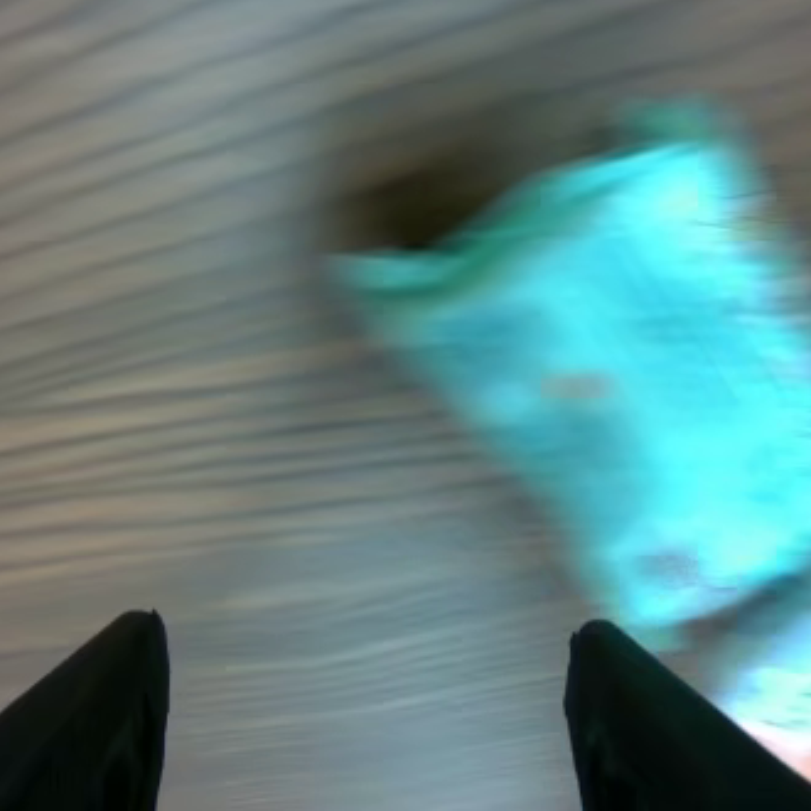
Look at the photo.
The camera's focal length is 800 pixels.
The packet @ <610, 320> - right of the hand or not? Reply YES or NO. YES.
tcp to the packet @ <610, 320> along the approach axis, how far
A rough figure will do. 8cm.
